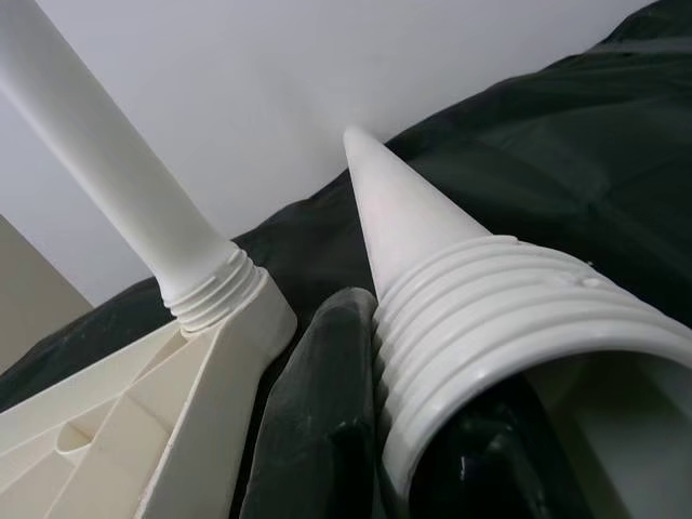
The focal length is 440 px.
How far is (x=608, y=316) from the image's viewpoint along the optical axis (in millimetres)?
64

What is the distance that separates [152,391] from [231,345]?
4.7 cm

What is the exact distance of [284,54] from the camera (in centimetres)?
38.8

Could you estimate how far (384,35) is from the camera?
1.234ft

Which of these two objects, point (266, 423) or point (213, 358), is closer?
point (266, 423)

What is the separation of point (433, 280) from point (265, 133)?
0.378 meters

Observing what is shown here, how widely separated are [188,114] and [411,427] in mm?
414

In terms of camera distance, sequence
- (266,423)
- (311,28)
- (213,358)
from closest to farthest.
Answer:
1. (266,423)
2. (213,358)
3. (311,28)

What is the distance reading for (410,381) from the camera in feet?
0.202

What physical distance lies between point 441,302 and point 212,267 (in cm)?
18.7

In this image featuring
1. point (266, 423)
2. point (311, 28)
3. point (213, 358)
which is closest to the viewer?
point (266, 423)

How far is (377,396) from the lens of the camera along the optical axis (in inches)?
2.56

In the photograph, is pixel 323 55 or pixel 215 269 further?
pixel 323 55

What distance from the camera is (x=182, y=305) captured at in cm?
22.8

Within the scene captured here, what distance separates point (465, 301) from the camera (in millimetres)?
65

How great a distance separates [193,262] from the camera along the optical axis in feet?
0.754

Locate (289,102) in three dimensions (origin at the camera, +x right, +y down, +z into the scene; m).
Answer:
(-0.053, -0.140, 0.407)

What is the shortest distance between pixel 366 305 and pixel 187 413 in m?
0.113

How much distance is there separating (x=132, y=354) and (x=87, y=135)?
13.4 centimetres

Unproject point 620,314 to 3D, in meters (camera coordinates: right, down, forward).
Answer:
(0.041, 0.009, 0.065)

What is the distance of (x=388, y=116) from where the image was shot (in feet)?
1.349

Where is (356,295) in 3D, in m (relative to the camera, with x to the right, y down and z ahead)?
(0.002, 0.008, 0.080)

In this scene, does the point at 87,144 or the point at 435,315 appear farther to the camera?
the point at 87,144
